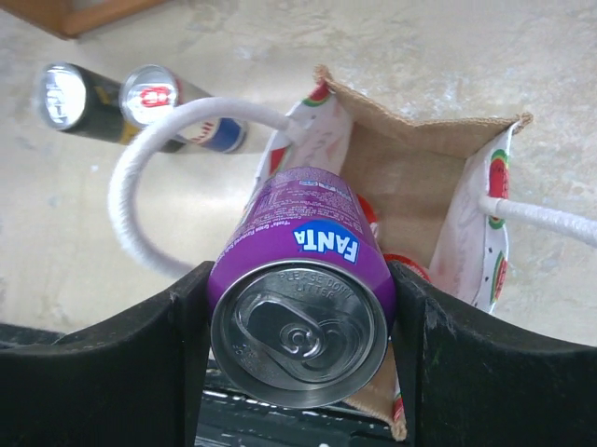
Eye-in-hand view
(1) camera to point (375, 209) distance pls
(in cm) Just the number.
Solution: 37.4
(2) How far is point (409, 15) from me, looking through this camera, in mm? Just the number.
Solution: 358
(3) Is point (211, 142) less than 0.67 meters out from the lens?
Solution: yes
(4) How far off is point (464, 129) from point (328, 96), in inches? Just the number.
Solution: 3.5
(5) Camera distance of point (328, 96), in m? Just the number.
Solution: 0.244
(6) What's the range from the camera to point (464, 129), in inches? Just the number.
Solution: 8.7
